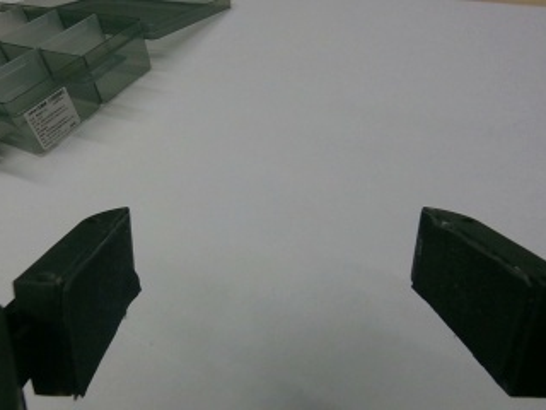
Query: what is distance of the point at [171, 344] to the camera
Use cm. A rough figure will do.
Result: 15
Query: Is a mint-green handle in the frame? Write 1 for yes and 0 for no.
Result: 0
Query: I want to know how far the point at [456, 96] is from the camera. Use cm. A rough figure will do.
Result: 26
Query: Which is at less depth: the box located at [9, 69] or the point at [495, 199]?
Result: point at [495, 199]
